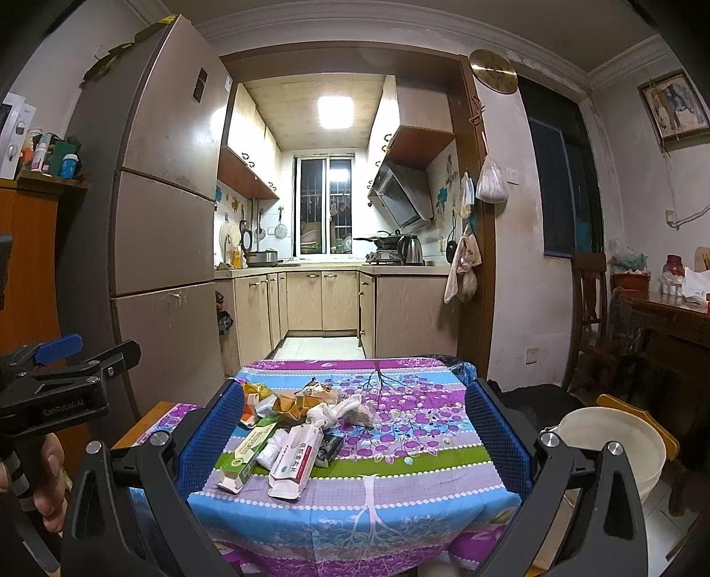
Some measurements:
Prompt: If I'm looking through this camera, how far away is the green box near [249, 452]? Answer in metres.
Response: About 0.350 metres.

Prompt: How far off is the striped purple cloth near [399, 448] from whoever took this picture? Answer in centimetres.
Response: Somewhere near 40.2 centimetres.

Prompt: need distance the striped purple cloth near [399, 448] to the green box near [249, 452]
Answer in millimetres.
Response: 240 millimetres or so.

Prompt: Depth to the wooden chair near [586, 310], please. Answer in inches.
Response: It's about 49.7 inches away.

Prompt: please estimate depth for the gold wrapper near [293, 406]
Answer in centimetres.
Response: It's roughly 43.3 centimetres from the lens.

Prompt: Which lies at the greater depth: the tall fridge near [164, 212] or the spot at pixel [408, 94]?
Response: It would be the spot at pixel [408, 94].

